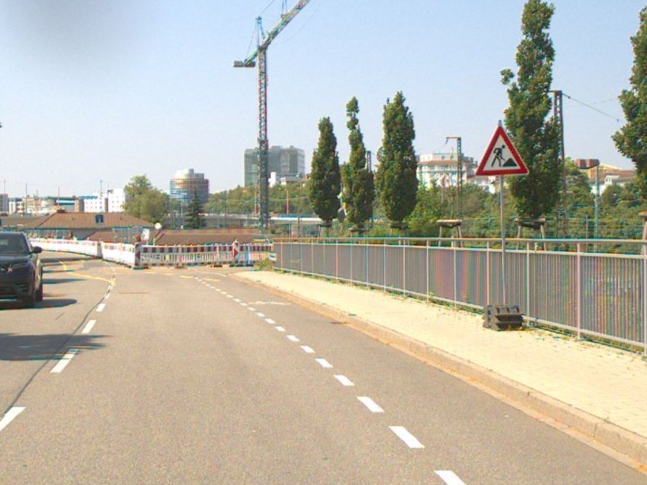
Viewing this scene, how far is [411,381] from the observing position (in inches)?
542

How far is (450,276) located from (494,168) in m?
6.25

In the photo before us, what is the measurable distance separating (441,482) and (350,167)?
1531 inches

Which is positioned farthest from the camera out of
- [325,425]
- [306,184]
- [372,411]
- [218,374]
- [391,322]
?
[306,184]

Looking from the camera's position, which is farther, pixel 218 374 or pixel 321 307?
pixel 321 307

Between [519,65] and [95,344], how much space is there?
11.7 metres

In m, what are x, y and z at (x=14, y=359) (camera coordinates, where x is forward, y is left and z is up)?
(16.01, 3.90, -1.41)

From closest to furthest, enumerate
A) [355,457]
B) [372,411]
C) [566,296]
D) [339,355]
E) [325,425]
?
[355,457] < [325,425] < [372,411] < [339,355] < [566,296]

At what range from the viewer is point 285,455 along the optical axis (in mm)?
8994

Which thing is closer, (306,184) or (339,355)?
(339,355)

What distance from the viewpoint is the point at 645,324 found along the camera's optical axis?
15.1 metres

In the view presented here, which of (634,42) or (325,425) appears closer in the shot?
(325,425)

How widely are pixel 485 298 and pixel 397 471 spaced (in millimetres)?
14512

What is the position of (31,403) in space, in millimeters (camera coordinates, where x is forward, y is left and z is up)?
(11681, 2679, -1407)

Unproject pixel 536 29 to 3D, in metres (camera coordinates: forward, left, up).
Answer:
(25.64, -4.26, 4.06)

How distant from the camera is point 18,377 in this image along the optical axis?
13997 mm

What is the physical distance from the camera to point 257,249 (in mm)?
65285

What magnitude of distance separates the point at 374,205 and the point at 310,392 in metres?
34.1

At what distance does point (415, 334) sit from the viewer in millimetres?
18776

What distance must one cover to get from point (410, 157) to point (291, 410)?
94.9 feet

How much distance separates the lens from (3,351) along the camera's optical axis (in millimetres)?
17298

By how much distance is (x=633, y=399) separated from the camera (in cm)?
1117

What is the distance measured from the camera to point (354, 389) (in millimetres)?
13094
